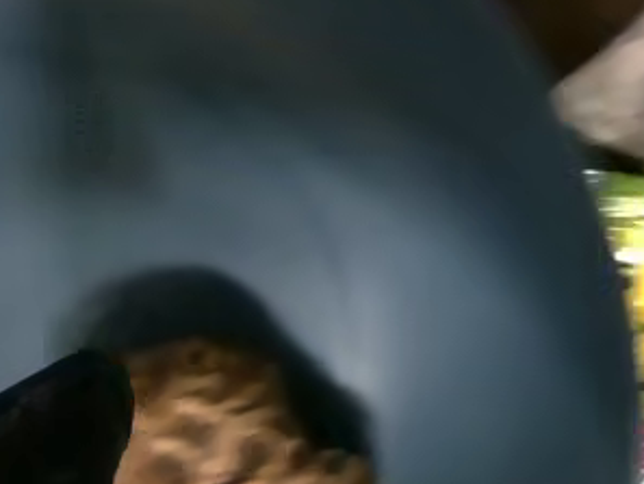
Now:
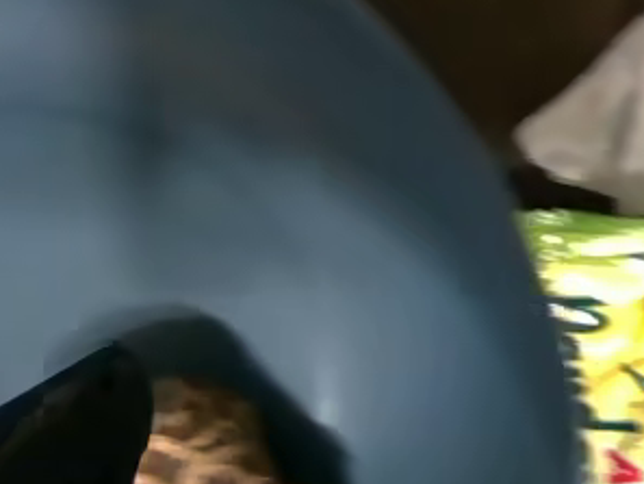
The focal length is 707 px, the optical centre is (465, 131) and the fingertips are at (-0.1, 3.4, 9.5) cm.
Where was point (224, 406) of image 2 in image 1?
[251, 369]
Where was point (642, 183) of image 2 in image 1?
out of view
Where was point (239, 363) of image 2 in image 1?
[261, 323]
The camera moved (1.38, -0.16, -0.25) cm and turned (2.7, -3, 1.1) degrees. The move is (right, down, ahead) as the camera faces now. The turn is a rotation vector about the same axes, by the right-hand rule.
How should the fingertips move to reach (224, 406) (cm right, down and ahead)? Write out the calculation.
Match in image 1: (251, 369)
Lens distortion: small
Without the rotation = (251, 369) rotated by (-2.7, 3, -1.1) degrees = (292, 407)
Parallax in x = 292 − 224 = 68 px
Pixels from centre = 292 − 465 = -173 px
Depth = (focal length × move right − pixels from centre × move ahead) / parallax = (707 × 1.38 − (-173) × (-0.25)) / 68 = (975.66 − 43.25) / 68 = 932.41 / 68 = 13.7 cm
Right of the camera = (x − centre x) × depth / focal length = (224 − 465) × 13.7 / 707 = -4.7 cm
Down from the camera = (y − centre y) × depth / focal length = (406 − 131) × 13.7 / 707 = 5.3 cm
From the fingertips = (right, down, depth) − fingertips = (-4.7, 5.3, 13.7) − (-0.1, 3.4, 9.5) = (-4.6, 1.9, 4.2) cm
Would closing now pinch that exact spot? no
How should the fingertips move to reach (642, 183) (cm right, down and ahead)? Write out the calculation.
Match in image 1: out of view, so can't triangulate
Depth by eye ≈ 13.9 cm
Right of the camera = (x − centre x) × depth / focal length = (642 − 465) × 13.9 / 707 = 3.5 cm
Down from the camera = (y − centre y) × depth / focal length = (183 − 131) × 13.9 / 707 = 1.0 cm
From the fingertips = (right, down, depth) − fingertips = (3.5, 1.0, 13.9) − (-0.1, 3.4, 9.5) = (3.6, -2.4, 4.4) cm
Would closing now pinch that exact spot? no
